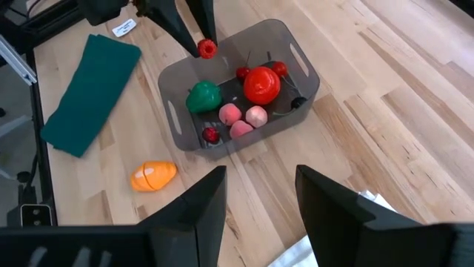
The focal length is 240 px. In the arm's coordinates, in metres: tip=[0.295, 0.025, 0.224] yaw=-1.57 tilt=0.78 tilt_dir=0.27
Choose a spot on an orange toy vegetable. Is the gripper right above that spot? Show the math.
Orange toy vegetable: at (262, 80)
Spot straight below the gripper: (294, 213)
Offset right in the picture ≈ -0.029 m
Offset up in the picture ≈ 0.180 m
Picture right, in the arm's axes = (cos(yaw), sin(yaw)) = (cos(-1.57), sin(-1.57)) = (0.001, -1.000)
Picture up, in the arm's axes = (-sin(yaw), cos(yaw)) = (1.000, 0.001)
Move = offset right * picture right + offset up * picture up = -0.029 * (0.001, -1.000) + 0.180 * (1.000, 0.001) = (0.180, 0.029) m
New position = tip + move = (0.295, 0.025) + (0.180, 0.029) = (0.475, 0.054) m
Distance to move = sqrt(0.180^2 + 0.029^2) = 0.182 m
Lined up (within 0.02 m)? 0.182 >= 0.02, so no
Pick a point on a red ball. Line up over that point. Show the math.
Red ball: at (206, 45)
Spot straight below the gripper: (294, 213)
Offset right in the picture ≈ -0.081 m
Offset up in the picture ≈ 0.181 m
Picture right, in the arm's axes = (cos(yaw), sin(yaw)) = (cos(-1.57), sin(-1.57)) = (0.001, -1.000)
Picture up, in the arm's axes = (-sin(yaw), cos(yaw)) = (1.000, 0.001)
Move = offset right * picture right + offset up * picture up = -0.081 * (0.001, -1.000) + 0.181 * (1.000, 0.001) = (0.181, 0.081) m
New position = tip + move = (0.295, 0.025) + (0.181, 0.081) = (0.476, 0.106) m
Distance to move = sqrt(0.181^2 + 0.081^2) = 0.198 m
Already lined up (within 0.02 m)? 0.198 >= 0.02, so no
